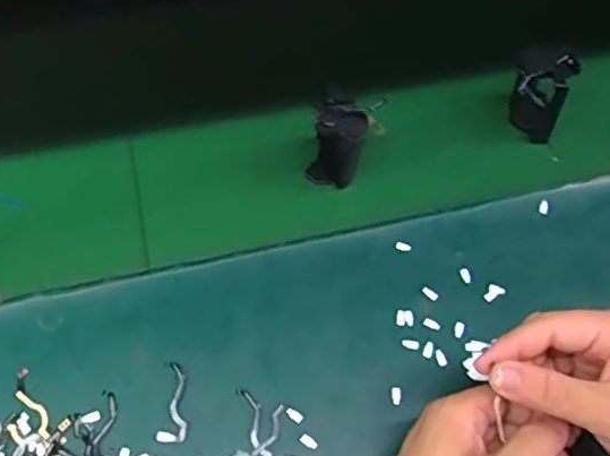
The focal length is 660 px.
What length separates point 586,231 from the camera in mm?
503

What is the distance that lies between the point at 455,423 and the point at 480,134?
0.28 metres

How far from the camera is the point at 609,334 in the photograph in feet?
1.21

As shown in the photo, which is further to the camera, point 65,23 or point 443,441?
point 65,23

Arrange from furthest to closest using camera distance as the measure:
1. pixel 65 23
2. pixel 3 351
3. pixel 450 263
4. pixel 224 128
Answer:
1. pixel 65 23
2. pixel 224 128
3. pixel 450 263
4. pixel 3 351

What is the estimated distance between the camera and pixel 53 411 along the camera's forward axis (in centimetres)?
43.2

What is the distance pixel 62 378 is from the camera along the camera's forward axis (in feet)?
1.45

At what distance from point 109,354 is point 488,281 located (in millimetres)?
270

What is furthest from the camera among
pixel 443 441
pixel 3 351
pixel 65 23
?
pixel 65 23

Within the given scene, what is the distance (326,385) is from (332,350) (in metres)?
0.02

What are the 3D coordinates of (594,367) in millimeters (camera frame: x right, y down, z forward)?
(167, 80, 398)

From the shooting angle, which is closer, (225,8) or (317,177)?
(317,177)

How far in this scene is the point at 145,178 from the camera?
531mm

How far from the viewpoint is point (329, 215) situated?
522mm

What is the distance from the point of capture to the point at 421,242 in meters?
0.50

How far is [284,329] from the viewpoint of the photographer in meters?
0.46

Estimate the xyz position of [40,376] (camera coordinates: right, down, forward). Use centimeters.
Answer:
(-17.6, 9.8, 44.1)

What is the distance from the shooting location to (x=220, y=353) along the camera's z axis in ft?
1.48

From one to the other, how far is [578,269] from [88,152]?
0.40 m

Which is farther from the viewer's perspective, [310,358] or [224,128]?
[224,128]

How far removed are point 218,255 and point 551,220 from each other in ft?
0.82

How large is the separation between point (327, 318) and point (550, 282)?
0.17 metres

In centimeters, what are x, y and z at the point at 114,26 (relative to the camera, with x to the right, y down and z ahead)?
(-20.2, -21.4, 68.6)
